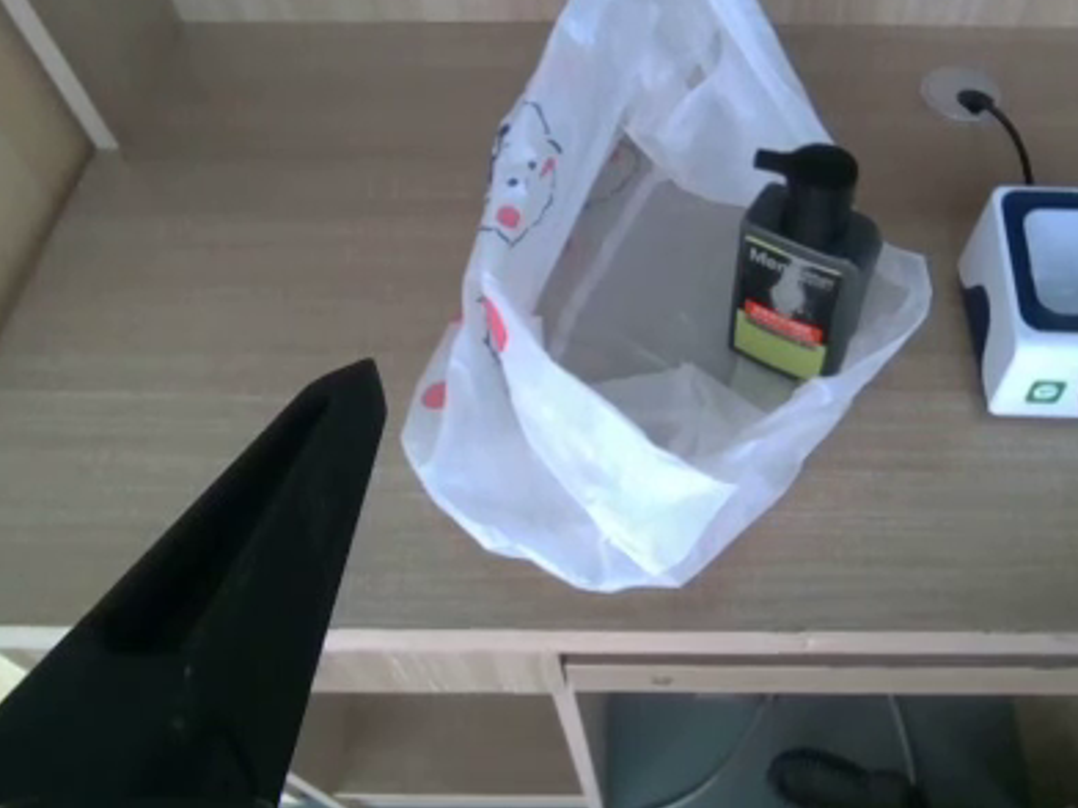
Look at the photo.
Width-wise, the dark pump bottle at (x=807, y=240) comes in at 2.4 in.
